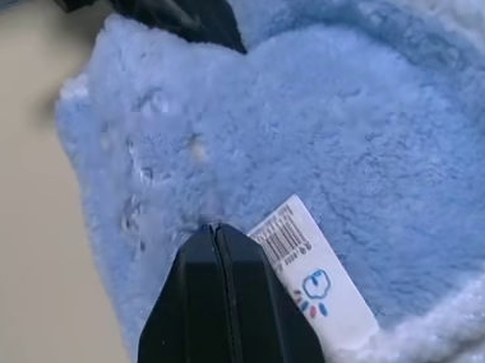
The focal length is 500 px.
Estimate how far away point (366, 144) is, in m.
0.145
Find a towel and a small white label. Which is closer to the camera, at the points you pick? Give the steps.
Towel: at (283, 112), depth ≈ 15.4 cm
Small white label: at (317, 270), depth ≈ 12.2 cm
Depths: 12.2 < 15.4
Closer: small white label
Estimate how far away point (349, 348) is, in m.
0.113
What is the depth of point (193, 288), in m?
0.096
